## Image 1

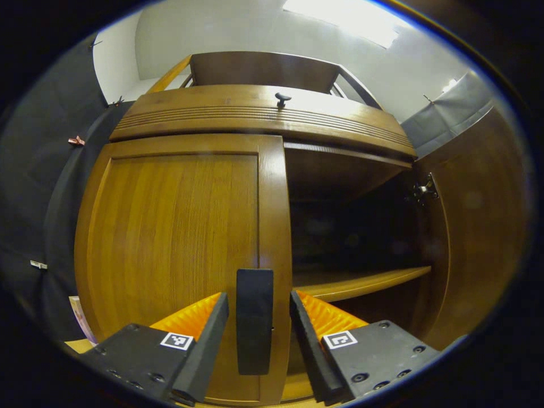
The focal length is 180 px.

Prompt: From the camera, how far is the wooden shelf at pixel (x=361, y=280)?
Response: 26.6 centimeters

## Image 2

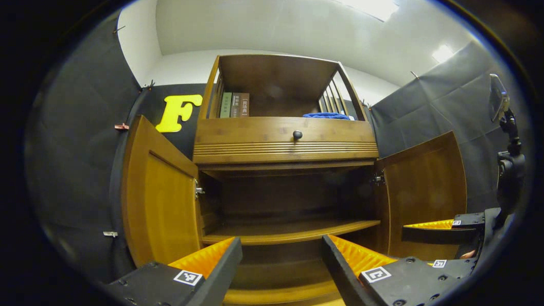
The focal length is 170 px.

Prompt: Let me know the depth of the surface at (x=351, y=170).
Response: 61.5 centimeters

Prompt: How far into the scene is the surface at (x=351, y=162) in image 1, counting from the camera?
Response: 27.9 centimeters

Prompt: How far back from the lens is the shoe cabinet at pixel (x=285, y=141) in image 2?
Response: 44.9 centimeters

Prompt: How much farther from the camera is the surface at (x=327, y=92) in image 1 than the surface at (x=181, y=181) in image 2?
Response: 37.2 centimeters

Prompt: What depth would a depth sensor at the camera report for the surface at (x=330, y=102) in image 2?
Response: 85.0 centimeters

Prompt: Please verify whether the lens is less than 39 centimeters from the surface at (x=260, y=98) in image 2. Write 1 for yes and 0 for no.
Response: 0

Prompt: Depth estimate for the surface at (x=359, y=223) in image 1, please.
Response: 49.7 centimeters

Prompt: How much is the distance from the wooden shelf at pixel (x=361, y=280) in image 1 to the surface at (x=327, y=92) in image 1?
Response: 81.6 centimeters

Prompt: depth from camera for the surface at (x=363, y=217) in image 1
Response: 47.8 centimeters

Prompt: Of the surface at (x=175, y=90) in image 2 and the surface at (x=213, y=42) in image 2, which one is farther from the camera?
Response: the surface at (x=213, y=42) in image 2

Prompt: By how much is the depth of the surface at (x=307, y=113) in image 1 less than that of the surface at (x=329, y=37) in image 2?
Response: 122.0 centimeters

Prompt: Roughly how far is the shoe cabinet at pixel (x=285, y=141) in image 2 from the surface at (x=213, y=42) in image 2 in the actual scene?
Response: 212.3 centimeters

